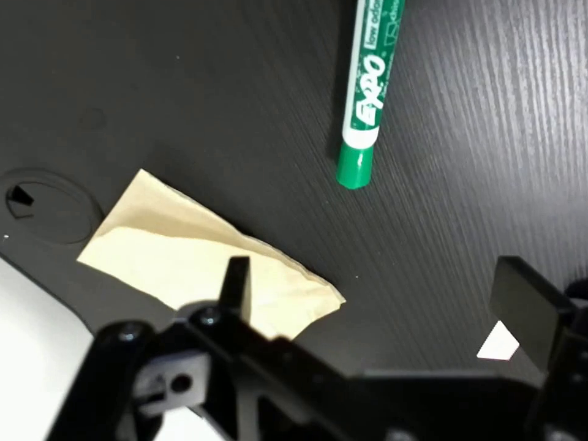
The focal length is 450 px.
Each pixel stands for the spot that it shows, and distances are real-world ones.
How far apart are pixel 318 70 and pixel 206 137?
7.2cm

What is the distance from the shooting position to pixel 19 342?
0.399 meters

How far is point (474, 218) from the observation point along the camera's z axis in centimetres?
26.8

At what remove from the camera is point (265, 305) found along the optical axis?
344 mm

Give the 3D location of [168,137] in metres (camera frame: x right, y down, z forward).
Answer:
(-0.069, -0.045, 0.245)

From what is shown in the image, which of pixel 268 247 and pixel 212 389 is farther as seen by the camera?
pixel 268 247

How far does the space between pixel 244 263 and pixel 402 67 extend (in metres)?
0.122

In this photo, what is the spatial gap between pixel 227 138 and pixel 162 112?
0.118ft

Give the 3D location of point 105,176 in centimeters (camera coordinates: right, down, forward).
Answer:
(-11.3, -2.7, 26.8)

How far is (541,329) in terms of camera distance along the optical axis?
0.429 feet

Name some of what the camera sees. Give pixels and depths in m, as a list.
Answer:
- grained table (460, 177): 0.247 m

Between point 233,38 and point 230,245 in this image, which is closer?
point 233,38

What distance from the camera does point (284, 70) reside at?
0.212m

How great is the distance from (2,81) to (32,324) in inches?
9.82

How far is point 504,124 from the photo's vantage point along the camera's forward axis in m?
0.222

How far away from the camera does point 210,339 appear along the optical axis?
0.347 feet

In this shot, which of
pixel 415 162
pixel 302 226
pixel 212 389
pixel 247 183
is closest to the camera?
pixel 212 389

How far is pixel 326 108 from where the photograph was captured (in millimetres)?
224
